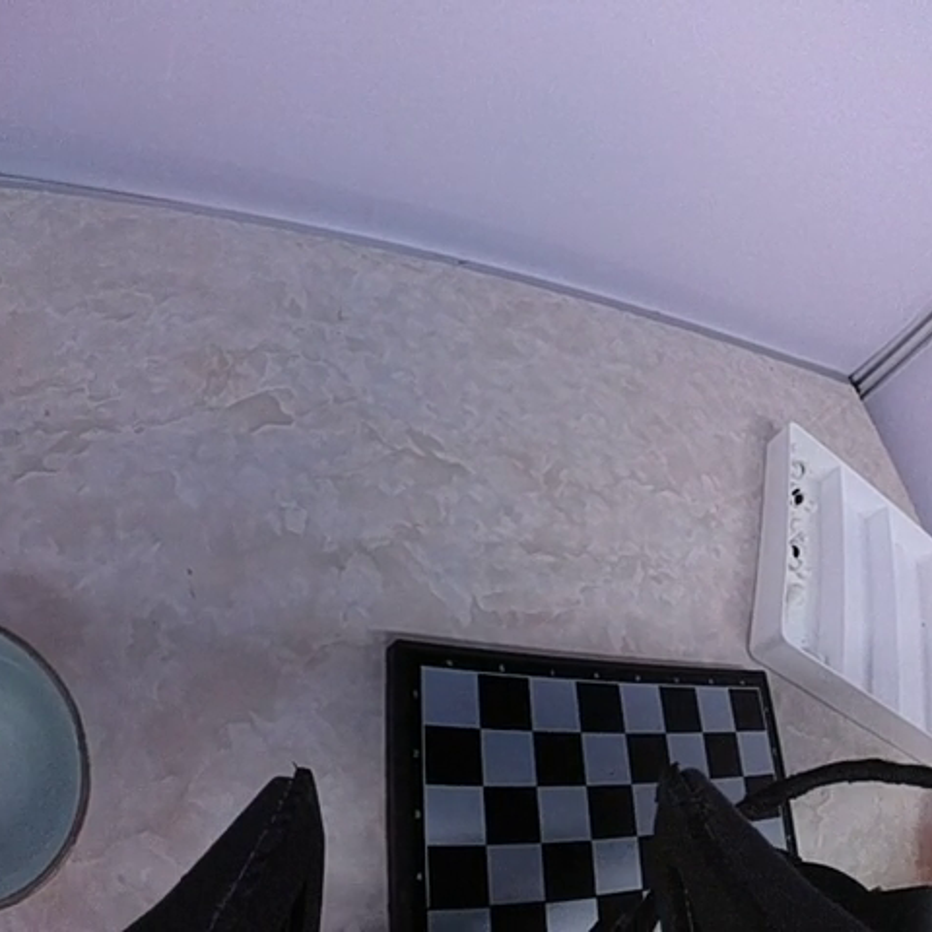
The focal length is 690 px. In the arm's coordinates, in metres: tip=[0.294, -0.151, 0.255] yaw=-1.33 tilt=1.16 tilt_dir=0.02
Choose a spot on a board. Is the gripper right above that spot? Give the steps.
Board: pixel (525, 762)
Where the gripper would land: (255, 873)
Error right in the picture ~ 0.135 m
Error up in the picture ~ 0.068 m
Picture right, in the arm's axes = (cos(yaw), sin(yaw)) = (cos(-1.33), sin(-1.33)) = (0.238, -0.971)
Picture up, in the arm's axes = (-sin(yaw), cos(yaw)) = (0.971, 0.238)
Move = error right * picture right + error up * picture up = 0.135 * (0.238, -0.971) + 0.068 * (0.971, 0.238) = (0.098, -0.115) m
New position = tip + move = (0.294, -0.151) + (0.098, -0.115) = (0.392, -0.266) m
Distance to move = sqrt(0.098**2 + (-0.115)**2) = 0.151 m
Lined up (within 0.02 m)? 0.151 >= 0.02, so no
